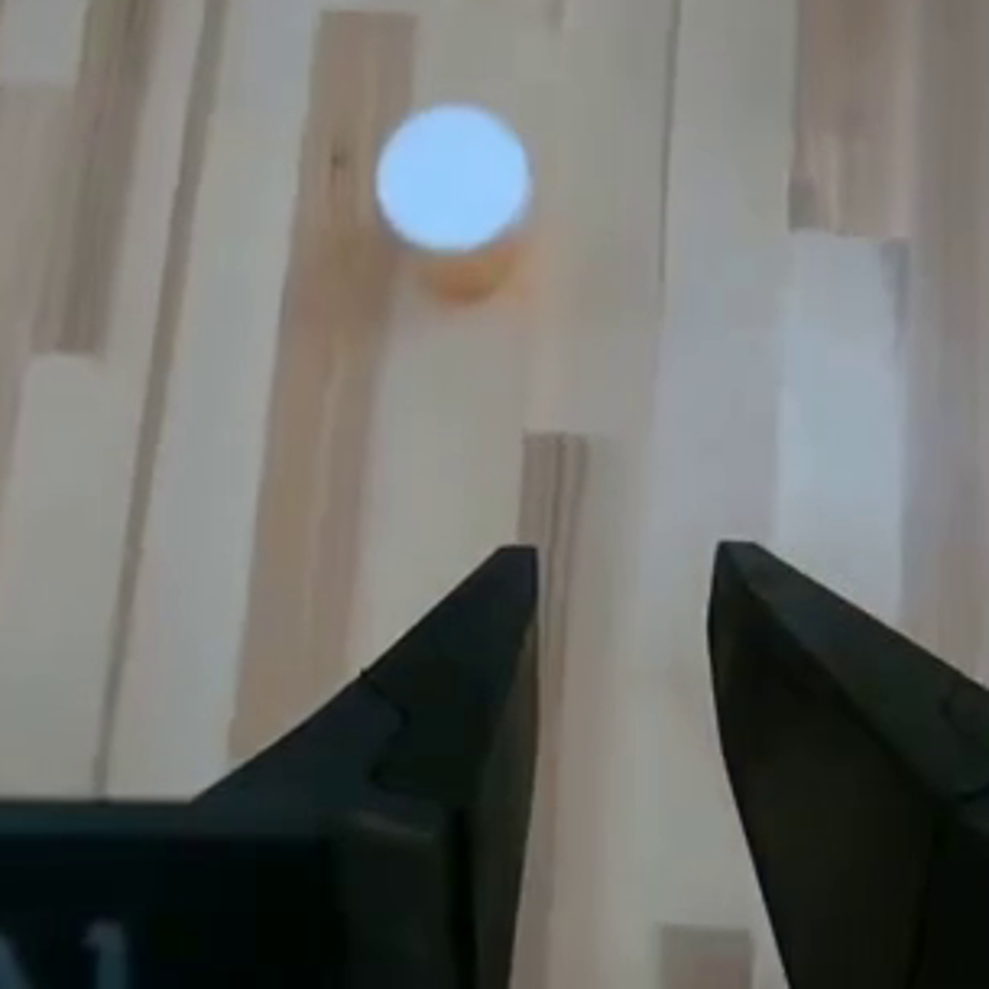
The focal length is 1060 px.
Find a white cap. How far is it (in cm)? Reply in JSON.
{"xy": [455, 163], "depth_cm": 31.3}
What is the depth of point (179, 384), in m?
0.371
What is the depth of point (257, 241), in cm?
37.9
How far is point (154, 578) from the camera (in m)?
0.360
